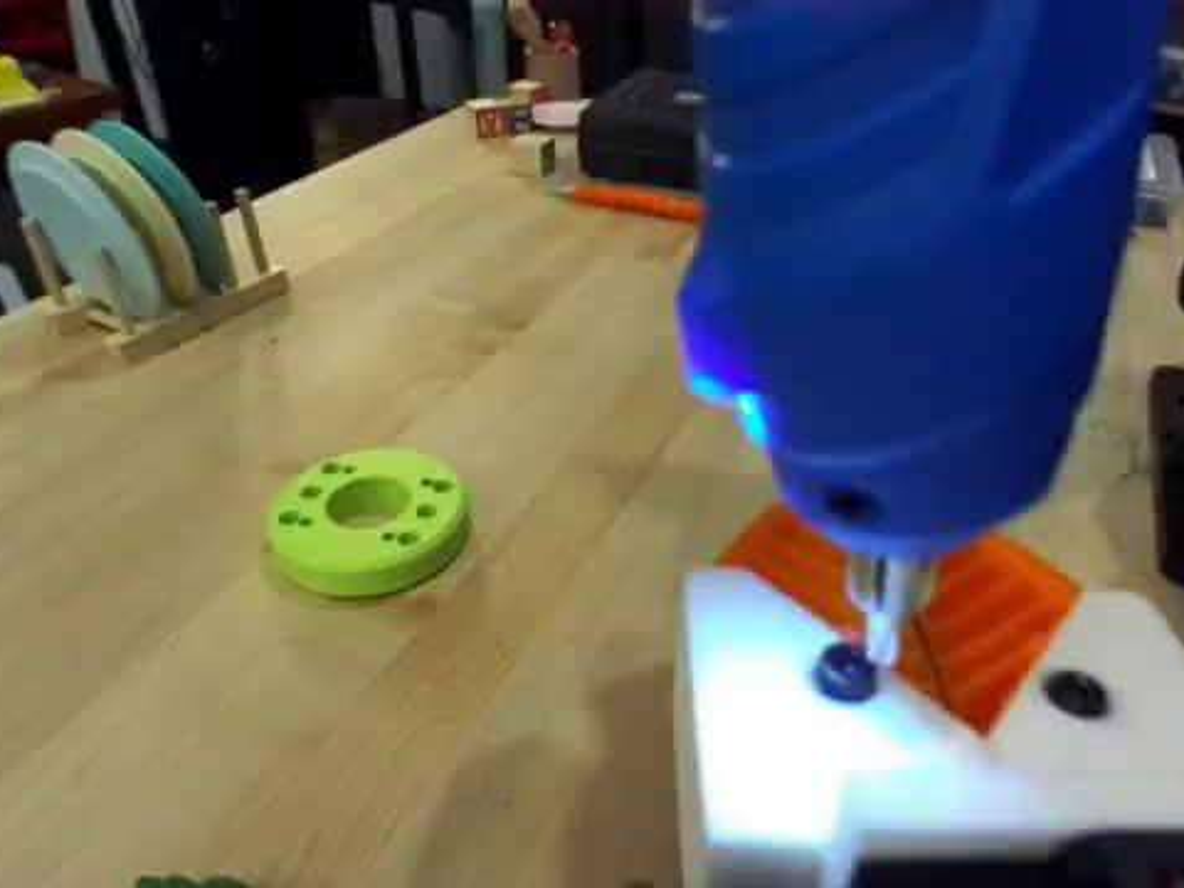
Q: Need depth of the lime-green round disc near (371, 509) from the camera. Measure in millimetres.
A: Approx. 433 millimetres.
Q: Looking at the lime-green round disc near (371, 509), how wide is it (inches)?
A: Approx. 3.4 inches.
